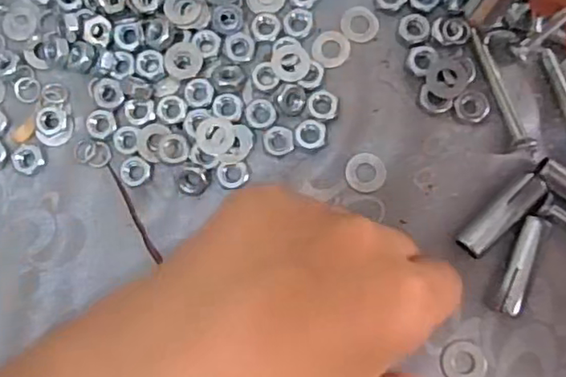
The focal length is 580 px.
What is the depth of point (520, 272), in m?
0.220
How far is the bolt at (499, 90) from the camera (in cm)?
23.8
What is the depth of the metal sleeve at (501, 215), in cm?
22.9
